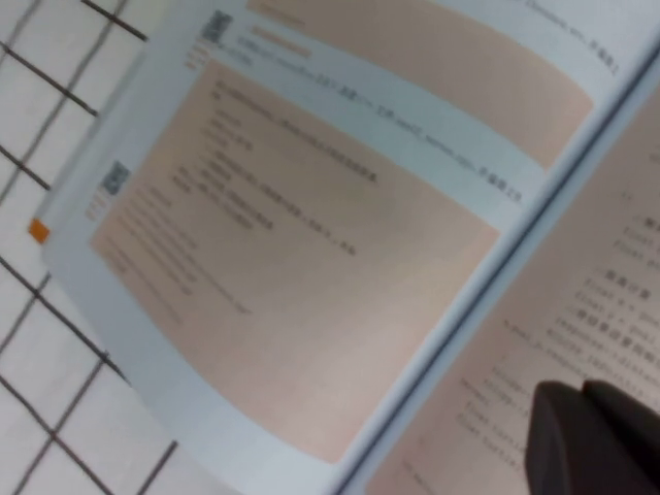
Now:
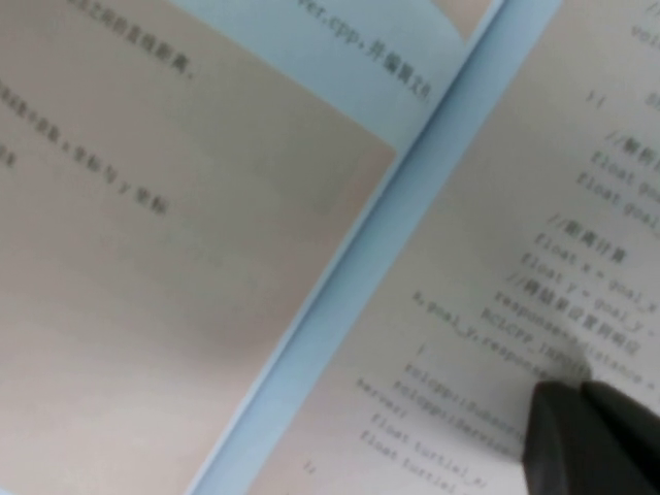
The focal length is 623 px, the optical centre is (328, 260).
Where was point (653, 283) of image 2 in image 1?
out of view
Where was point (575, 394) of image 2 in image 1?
on the gripper
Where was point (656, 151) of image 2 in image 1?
out of view
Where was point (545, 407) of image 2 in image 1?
on the gripper
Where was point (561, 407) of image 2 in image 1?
on the gripper
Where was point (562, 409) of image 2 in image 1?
on the gripper
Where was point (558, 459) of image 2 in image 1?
on the gripper
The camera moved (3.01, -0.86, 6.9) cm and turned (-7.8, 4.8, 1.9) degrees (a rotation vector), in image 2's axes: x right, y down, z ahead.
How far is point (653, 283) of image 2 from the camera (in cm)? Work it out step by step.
Match in image 1: out of view, so can't triangulate
Depth by eye ≈ 12.2 cm
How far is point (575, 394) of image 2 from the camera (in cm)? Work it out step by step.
Match in image 1: it moves with the camera, so can't triangulate
Depth by eye ≈ 10.8 cm
